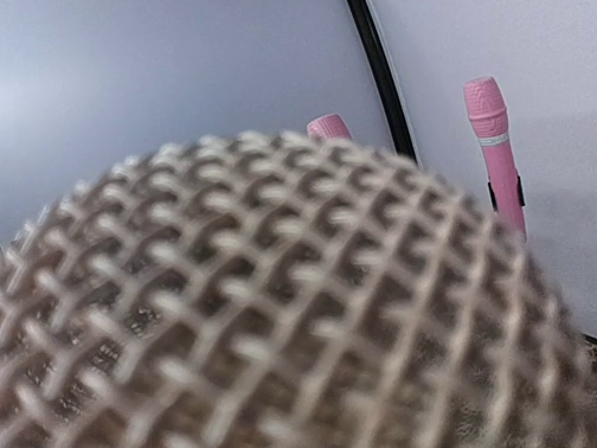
Straight-line distance, the surface at column 217, row 91 to the surface at column 560, row 247 in inches?
Answer:
26.6
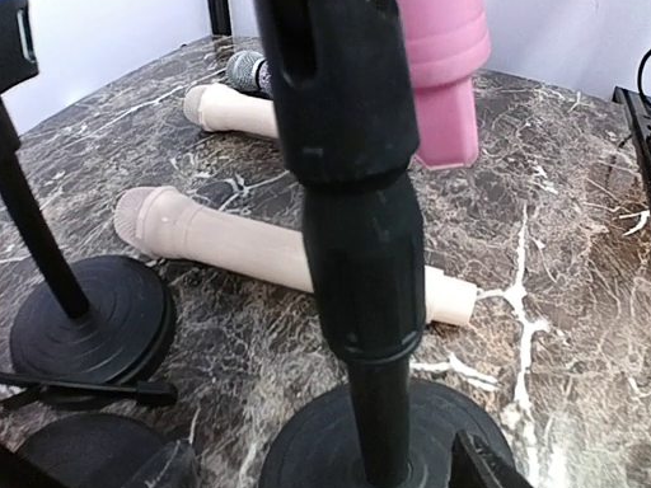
Straight-line distance, the surface at column 93, row 1 to the surface at column 455, row 101 in inches?
Answer:
25.7
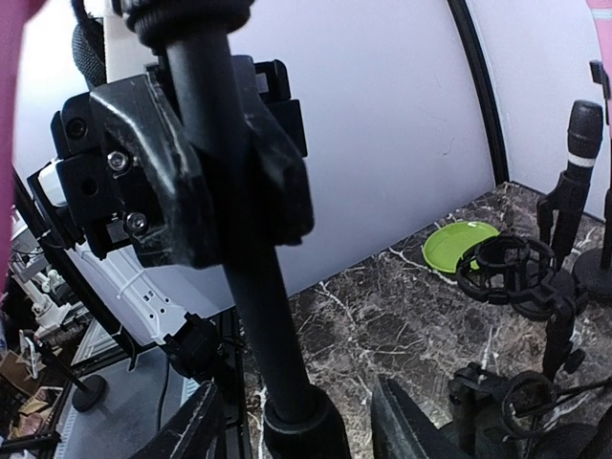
Straight-line distance, the surface at column 382, row 326 to the surface at column 142, row 204 in inches?
Answer:
18.4
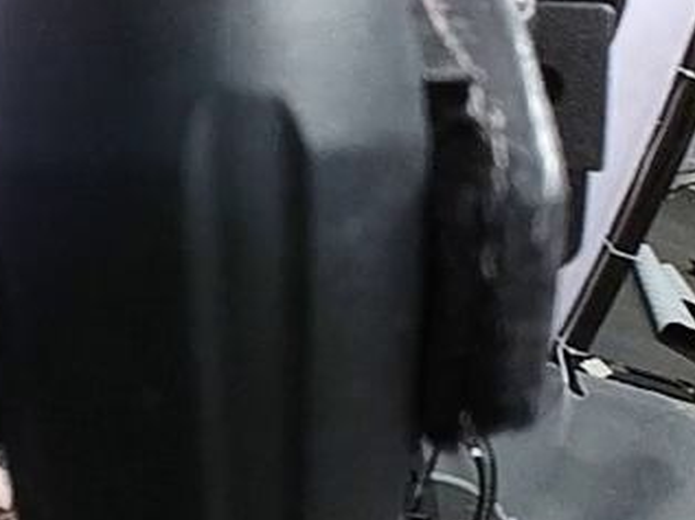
Straight-line distance, the surface at column 663, row 86 to the surface at column 514, row 444 in inches?
Answer:
15.2
